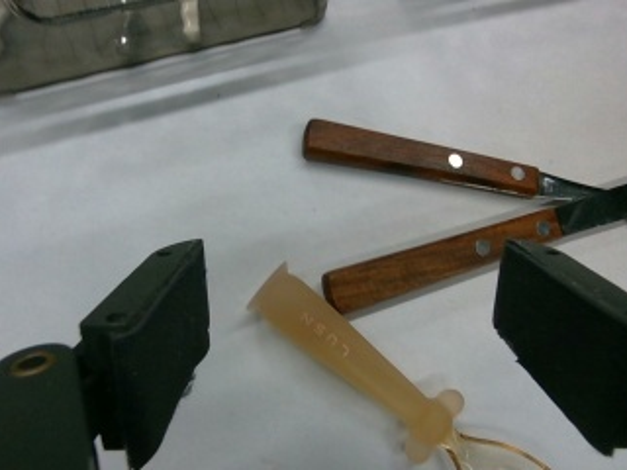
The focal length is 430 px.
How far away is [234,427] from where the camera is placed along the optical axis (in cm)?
14.0

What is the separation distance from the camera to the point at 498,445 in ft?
0.486

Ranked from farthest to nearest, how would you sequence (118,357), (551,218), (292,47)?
(292,47) > (551,218) > (118,357)

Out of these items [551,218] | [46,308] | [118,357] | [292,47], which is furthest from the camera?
[292,47]

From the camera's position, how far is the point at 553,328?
8.0 cm

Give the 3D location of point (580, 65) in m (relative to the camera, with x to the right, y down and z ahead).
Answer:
(0.133, -0.084, 0.208)

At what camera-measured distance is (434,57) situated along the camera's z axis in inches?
7.82

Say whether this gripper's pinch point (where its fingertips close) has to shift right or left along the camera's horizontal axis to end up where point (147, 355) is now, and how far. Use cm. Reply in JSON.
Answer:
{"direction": "left", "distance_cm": 3.8}

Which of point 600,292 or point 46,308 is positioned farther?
point 46,308

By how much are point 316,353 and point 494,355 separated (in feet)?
0.226

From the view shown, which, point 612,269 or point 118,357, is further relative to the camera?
point 612,269

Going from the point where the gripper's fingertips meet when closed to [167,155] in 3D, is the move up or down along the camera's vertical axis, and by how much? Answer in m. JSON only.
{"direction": "up", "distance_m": 0.039}

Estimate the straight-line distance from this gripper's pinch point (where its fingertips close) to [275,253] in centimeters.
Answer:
5.4

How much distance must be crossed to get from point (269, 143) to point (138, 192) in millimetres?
54

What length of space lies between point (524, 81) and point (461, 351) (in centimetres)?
13.3

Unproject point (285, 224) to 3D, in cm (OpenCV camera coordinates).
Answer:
(-1.1, -0.4, 16.5)

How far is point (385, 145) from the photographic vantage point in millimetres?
170

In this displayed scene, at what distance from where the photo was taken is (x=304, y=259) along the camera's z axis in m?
0.161

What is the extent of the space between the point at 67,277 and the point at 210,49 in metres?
0.110

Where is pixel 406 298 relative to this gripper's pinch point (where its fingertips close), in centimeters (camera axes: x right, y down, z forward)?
(2.4, 1.6, 4.7)

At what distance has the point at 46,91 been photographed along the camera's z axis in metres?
0.170

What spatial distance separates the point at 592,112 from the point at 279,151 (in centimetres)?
15.1

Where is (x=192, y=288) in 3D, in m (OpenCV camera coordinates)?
(-0.025, 0.011, 0.088)

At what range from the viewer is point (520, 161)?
7.33 inches

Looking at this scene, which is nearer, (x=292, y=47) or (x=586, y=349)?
(x=586, y=349)

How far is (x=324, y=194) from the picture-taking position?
170mm
